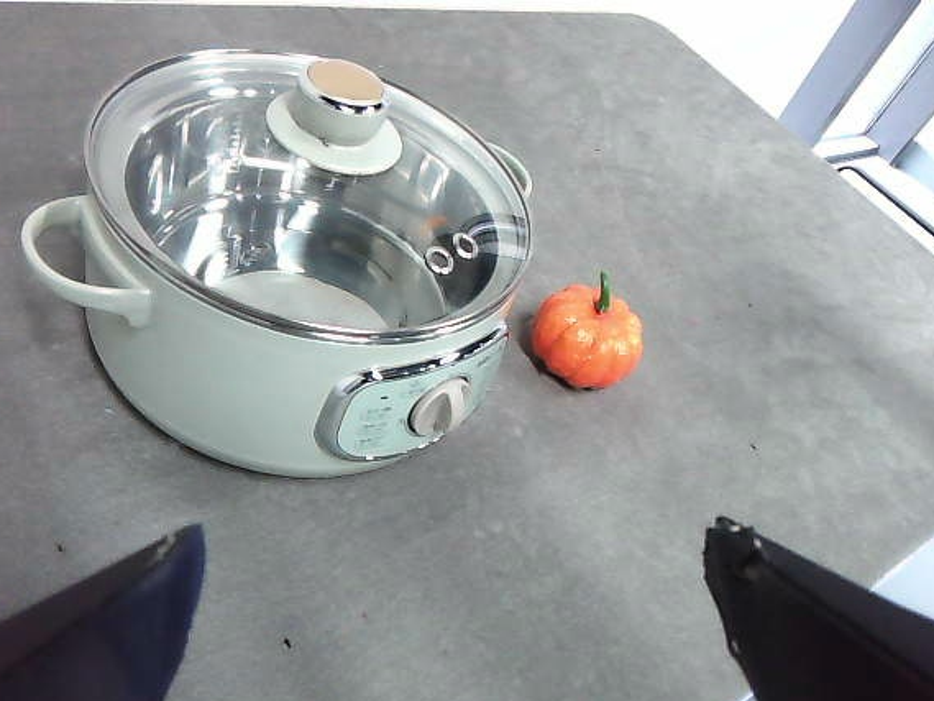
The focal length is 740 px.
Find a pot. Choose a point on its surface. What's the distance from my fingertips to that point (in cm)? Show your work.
Where the fingertips would meet: at (457, 545), depth ≈ 13.3 cm
Pot: at (235, 370), depth ≈ 35.8 cm
Ahead = object depth - fingertip depth = 35.8 - 13.3 = 22.5 cm
Right of the fingertips ≈ -10.7 cm
Down from the fingertips ≈ -3.9 cm
Total distance = sqrt(ahead^2 + right^2 + down^2) = sqrt(22.5^2 + (-10.7)^2 + (-3.9)^2) = 25.2 cm
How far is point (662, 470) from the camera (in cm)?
54.2
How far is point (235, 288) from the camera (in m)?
0.51
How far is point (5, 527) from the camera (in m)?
0.38
